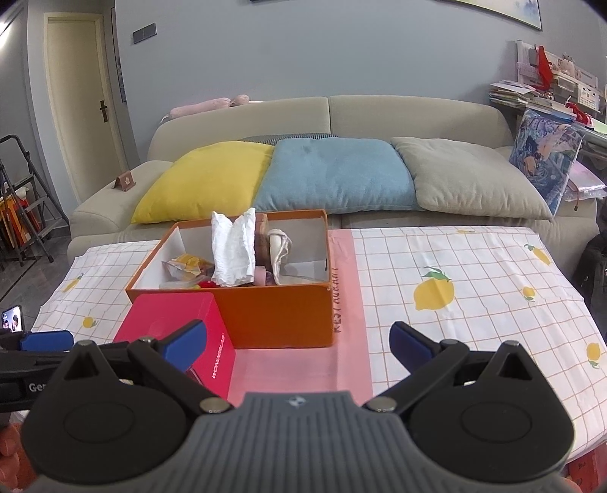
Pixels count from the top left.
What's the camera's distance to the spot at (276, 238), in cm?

approximately 44.5 cm

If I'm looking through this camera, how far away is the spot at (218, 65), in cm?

approximately 124.2 cm

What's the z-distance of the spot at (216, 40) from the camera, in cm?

approximately 116.0 cm

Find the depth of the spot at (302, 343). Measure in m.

approximately 0.387 m

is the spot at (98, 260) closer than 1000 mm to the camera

yes

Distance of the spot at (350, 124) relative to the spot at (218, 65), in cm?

approximately 79.9 cm

